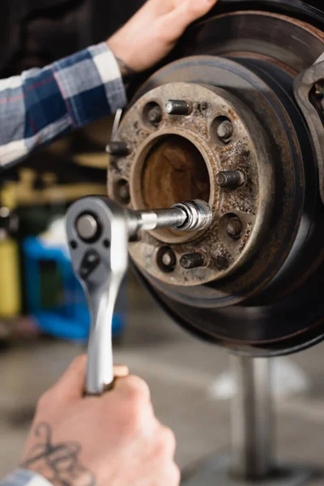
Estimate the camera's range to the ratchet wrench. Report lengths in inches. Round it. Don't use digits.
Twenty-three inches.

